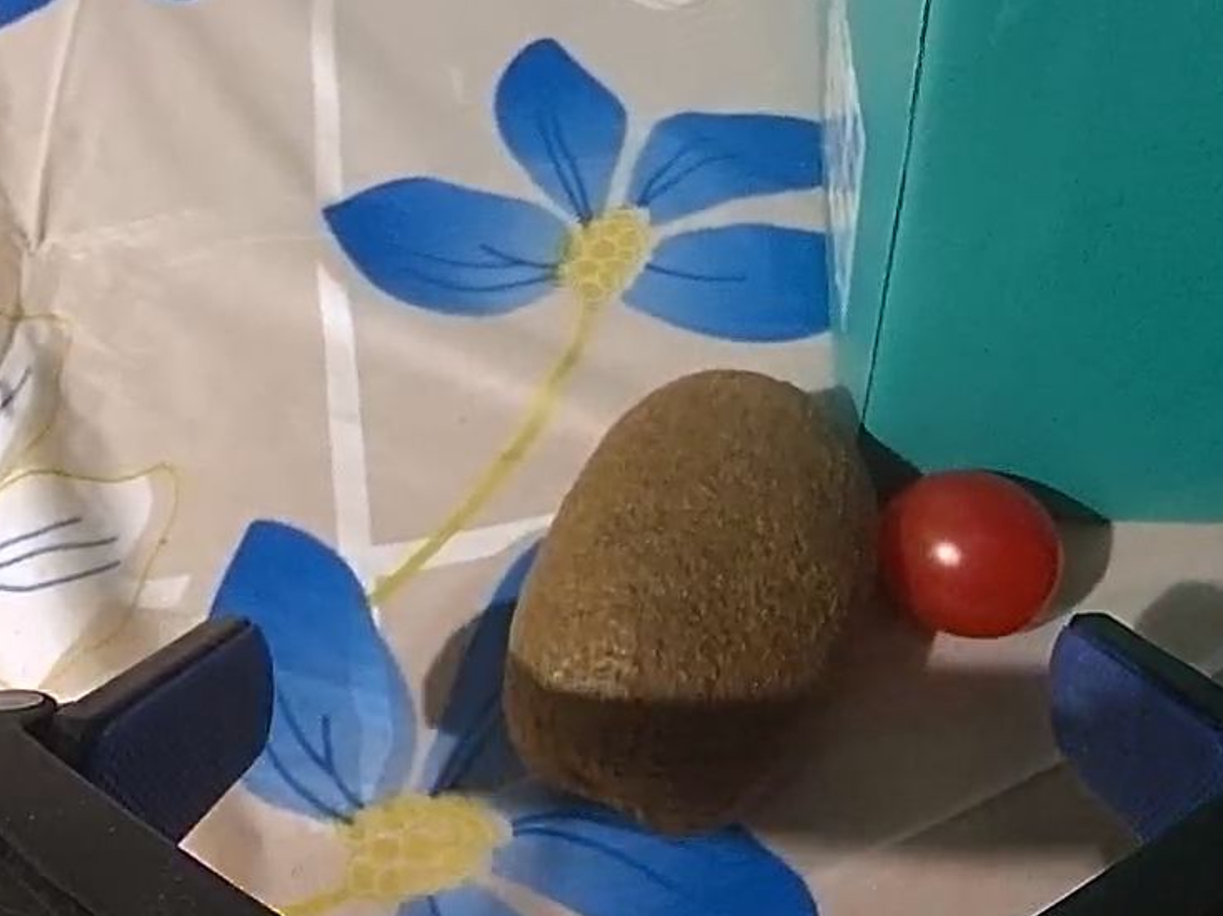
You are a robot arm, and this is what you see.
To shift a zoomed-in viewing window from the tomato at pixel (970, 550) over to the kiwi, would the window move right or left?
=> Left.
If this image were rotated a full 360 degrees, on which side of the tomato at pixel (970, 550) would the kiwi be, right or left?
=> Left.
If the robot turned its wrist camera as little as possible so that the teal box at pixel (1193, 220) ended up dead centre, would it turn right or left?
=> Right.
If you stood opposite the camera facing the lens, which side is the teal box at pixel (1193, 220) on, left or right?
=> Left.
